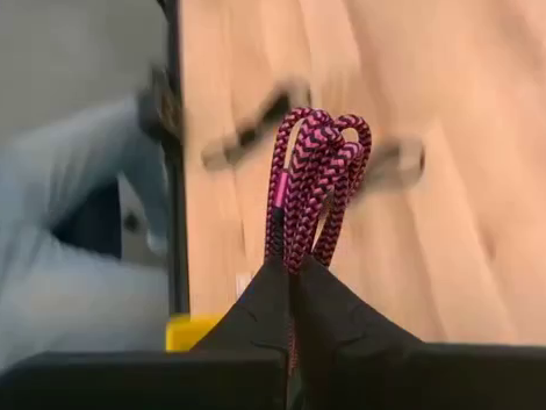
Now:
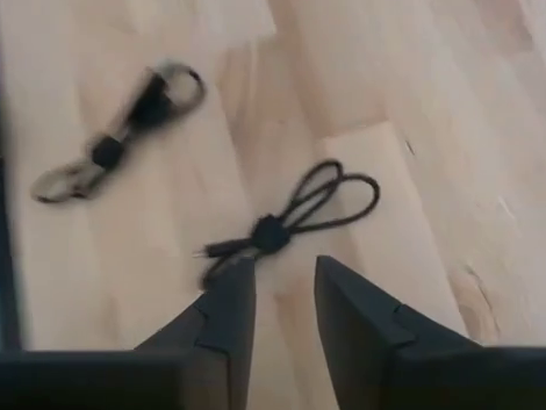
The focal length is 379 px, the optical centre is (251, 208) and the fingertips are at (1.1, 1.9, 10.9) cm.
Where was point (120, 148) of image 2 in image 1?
[254, 133]
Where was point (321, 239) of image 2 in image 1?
[384, 197]
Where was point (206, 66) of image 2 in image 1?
[314, 86]
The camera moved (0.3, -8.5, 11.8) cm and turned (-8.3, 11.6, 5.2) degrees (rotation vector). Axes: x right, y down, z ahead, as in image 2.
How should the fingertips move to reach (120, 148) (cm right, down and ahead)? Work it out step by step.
In image 1: (254, 133)
Lens distortion: small
Without the rotation = (254, 133) rotated by (8.3, -11.6, -5.2) degrees = (165, 75)
Disparity in y = 75 − 148 = -73 px
Pixels from centre = 75 − 208 = -133 px
Depth = (focal length × move down − pixels from centre × move ahead) ÷ disparity = (379 × (-8.5) − (-133) × 11.8) ÷ (-73) = (-3221.5 − (-1569.4)) ÷ (-73) = -1652.1 ÷ (-73) = 22.6 cm
Right of the camera = (x − centre x) × depth ÷ focal length = (120 − 251) × 22.6 ÷ 379 = -7.8 cm
Down from the camera = (y − centre y) × depth ÷ focal length = (148 − 208) × 22.6 ÷ 379 = -3.6 cm
From the fingertips = (right, down, depth) − fingertips = (-7.8, -3.6, 22.6) − (1.1, 1.9, 10.9) = (-8.9, -5.5, 11.7) cm
Between the fingers? no
